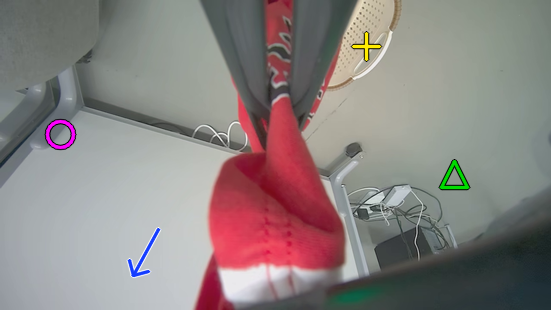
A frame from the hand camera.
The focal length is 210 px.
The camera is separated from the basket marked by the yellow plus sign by 464 mm.
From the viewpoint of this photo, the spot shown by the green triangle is 1087 mm away.
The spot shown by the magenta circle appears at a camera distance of 532 mm.
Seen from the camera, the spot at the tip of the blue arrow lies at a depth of 433 mm.
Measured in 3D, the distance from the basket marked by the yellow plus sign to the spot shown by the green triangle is 1030 mm.
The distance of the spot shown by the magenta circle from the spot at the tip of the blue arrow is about 426 mm.
